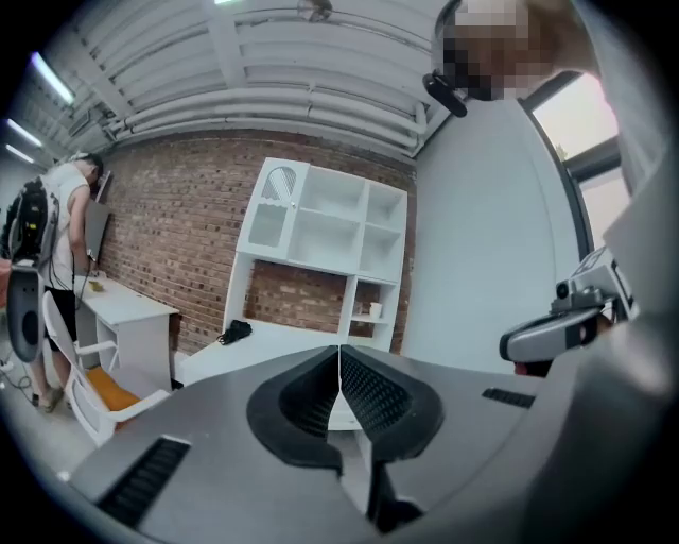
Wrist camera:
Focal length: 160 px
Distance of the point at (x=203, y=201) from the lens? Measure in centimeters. 107.5 cm
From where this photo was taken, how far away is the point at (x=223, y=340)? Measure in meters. 0.693 m
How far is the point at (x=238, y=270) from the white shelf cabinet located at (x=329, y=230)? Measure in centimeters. 67.7 cm
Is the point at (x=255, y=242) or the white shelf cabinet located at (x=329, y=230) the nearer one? The point at (x=255, y=242)
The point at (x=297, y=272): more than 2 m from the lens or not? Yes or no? No
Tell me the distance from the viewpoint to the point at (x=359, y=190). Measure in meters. 1.123 m
